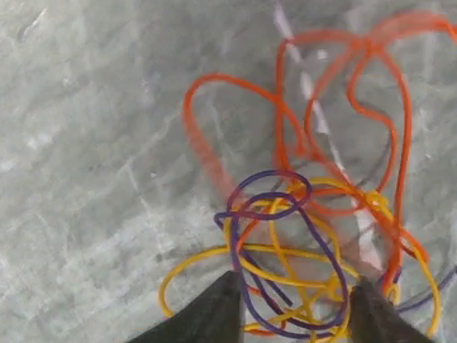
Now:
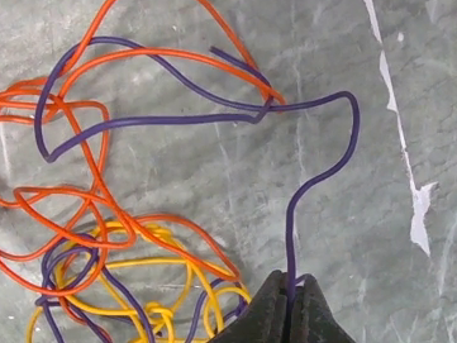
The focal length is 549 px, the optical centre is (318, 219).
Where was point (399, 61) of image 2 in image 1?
[325, 81]
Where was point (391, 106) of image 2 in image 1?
[322, 129]
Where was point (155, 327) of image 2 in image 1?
out of view
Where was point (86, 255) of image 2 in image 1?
moved
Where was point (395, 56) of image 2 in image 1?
[319, 76]
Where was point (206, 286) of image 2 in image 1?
out of view
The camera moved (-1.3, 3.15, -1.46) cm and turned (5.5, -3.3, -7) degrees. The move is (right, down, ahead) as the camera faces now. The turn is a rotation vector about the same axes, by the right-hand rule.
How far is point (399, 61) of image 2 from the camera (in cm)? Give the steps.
In image 1: (325, 81)
Lens distortion: small
Without the rotation = (325, 81) rotated by (-5.5, 3.3, 7) degrees = (370, 139)
Parallax in y = 139 − 61 = 78 px
Pixels from centre = 139 − 219 = -80 px
Depth = (focal length × move down − pixels from centre × move ahead) / parallax = (549 × 3.15 − (-80) × (-1.46)) / 78 = (1729.35 − 116.8) / 78 = 1612.55 / 78 = 20.7 cm
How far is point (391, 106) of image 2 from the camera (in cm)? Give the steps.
In image 1: (322, 129)
Lens distortion: small
Without the rotation = (322, 129) rotated by (-5.5, 3.3, 7) degrees = (361, 185)
Parallax in y = 185 − 106 = 79 px
Pixels from centre = 185 − 219 = -34 px
Depth = (focal length × move down − pixels from centre × move ahead) / parallax = (549 × 3.15 − (-34) × (-1.46)) / 79 = (1729.35 − 49.64) / 79 = 1679.71 / 79 = 21.3 cm
